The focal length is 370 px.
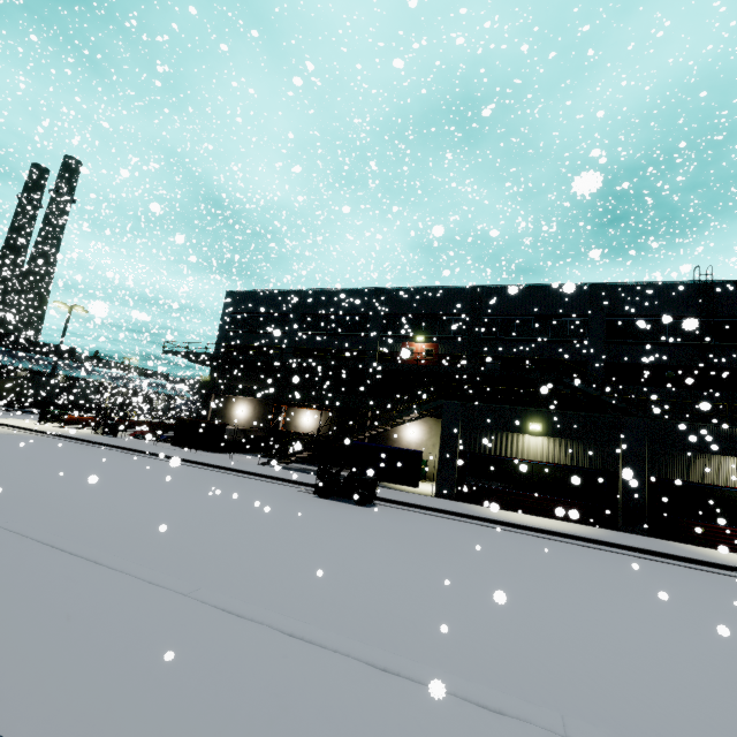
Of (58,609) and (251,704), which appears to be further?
(58,609)

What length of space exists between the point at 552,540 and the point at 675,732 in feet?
32.5

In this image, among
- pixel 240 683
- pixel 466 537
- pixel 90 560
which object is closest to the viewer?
pixel 240 683

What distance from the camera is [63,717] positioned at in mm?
3121

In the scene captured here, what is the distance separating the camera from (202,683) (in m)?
3.74

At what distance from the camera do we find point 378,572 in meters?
8.09

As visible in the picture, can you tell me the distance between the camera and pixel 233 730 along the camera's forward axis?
322cm

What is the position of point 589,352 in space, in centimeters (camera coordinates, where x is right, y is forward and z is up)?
(1486, 2483, 105)

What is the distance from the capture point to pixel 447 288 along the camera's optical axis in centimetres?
2944

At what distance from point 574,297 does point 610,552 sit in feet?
60.6

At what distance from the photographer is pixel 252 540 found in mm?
9172

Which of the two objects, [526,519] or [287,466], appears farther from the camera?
[287,466]

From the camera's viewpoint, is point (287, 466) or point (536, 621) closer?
point (536, 621)

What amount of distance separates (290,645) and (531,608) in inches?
203

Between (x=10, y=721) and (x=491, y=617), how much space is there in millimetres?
6484

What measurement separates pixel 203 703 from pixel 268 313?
33553 millimetres

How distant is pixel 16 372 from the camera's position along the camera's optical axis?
55188 mm

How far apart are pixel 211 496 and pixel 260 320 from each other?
79.7 ft

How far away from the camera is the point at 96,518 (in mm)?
9258

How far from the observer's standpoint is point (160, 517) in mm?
10055

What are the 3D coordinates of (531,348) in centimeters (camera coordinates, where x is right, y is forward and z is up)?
(1165, 2634, 144)

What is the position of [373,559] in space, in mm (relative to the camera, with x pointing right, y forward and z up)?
(126, 8961, -4634)

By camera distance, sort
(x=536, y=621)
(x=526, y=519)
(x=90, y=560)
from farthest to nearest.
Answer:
(x=526, y=519) > (x=536, y=621) > (x=90, y=560)
